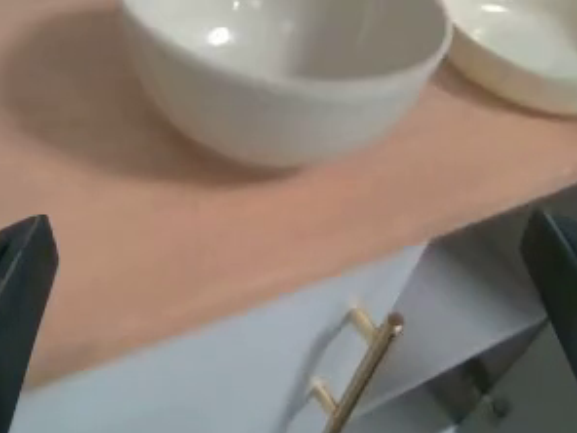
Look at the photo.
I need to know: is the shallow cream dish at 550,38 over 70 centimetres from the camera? No
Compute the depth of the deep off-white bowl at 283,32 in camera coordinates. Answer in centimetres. 33 centimetres
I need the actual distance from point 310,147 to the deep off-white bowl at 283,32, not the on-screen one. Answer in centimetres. 11 centimetres
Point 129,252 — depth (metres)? 0.23 metres
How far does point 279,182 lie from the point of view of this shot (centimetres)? 28 centimetres
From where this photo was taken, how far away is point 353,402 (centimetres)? 41 centimetres
